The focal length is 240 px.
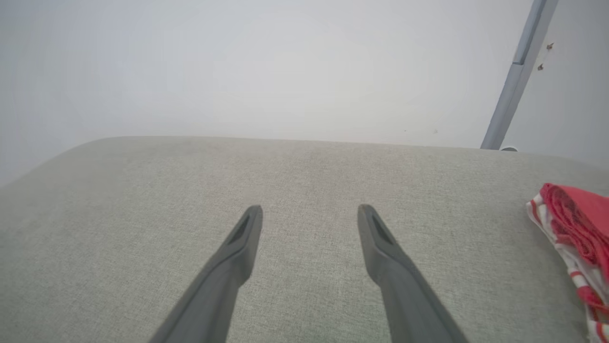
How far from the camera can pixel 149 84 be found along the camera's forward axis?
65.1cm

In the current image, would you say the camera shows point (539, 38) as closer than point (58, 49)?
Yes

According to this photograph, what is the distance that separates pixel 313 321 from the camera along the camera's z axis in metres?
0.181

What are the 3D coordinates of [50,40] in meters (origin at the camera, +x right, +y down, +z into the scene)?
(-0.717, -0.365, 0.628)

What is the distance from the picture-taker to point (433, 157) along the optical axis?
1.154 ft

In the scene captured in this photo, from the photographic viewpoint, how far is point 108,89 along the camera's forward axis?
2.267ft

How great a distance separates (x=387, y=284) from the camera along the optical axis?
0.073 m

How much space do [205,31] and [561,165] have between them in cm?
71.1

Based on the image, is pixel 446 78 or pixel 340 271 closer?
pixel 340 271

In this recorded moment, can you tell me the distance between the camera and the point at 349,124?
59.4cm

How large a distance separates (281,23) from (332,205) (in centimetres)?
42.6

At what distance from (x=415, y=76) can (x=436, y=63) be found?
1.74 inches

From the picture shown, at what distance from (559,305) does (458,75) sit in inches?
17.70

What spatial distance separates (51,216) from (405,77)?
2.156 ft

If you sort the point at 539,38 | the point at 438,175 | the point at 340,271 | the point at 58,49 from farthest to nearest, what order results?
the point at 58,49
the point at 539,38
the point at 438,175
the point at 340,271

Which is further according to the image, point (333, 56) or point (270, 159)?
point (333, 56)

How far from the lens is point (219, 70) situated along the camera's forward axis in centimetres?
59.0

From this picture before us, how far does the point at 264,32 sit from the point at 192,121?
0.339m

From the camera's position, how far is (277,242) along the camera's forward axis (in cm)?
23.8

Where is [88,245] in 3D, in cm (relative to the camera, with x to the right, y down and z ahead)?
(-24.6, 8.6, 26.3)

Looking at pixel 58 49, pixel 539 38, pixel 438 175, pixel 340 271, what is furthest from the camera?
pixel 58 49

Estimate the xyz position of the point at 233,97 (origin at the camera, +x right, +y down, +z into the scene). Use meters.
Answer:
(-0.185, -0.190, 0.623)

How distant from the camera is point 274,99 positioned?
60.2cm
